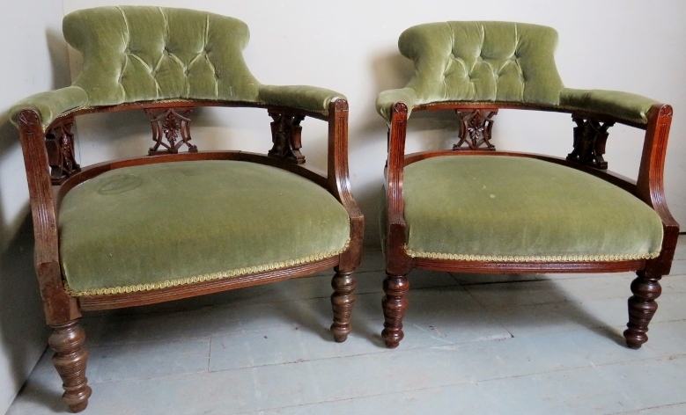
The chair arm support post near (43,221) appears at a camera distance of 117 centimetres.
The range from the camera to the chair seat cushion near (194,226) is 120 centimetres.
The decorative fringe trim near (207,276) lies at roughly 124 centimetres from the camera.
Between the point at (379,25) and the green velvet chair near (177,182), the one lying at greater depth is the point at (379,25).
The point at (82,229) is at a depth of 117 centimetres.
The estimated depth of the point at (231,310) from the camera is 167 centimetres.
